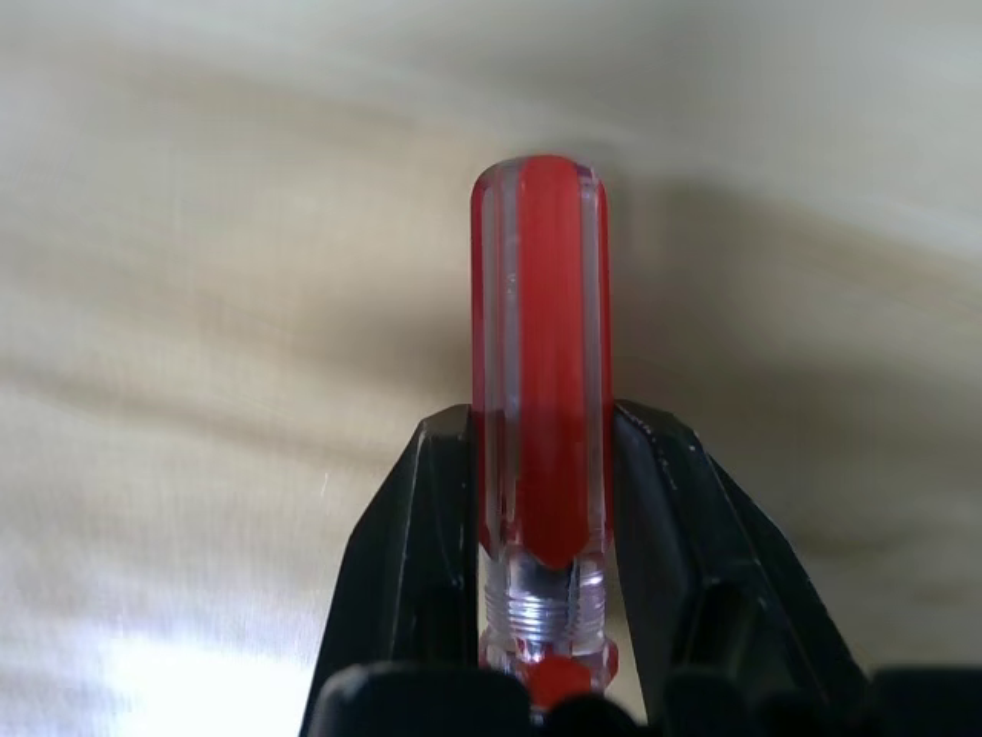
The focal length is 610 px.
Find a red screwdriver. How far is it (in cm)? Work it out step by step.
Pixel: (539, 413)
Endpoints: (537, 155), (546, 663)
Apparent span = sqrt((546 - 537)**2 + (663 - 155)**2) = 508 px
True span ~ 7.9 cm
Depth = focal length * true span / apparent span = 610 * 7.9 / 508 = 9.5 cm
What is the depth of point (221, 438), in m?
0.115
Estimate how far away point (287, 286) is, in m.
0.117
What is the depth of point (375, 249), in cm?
11.8
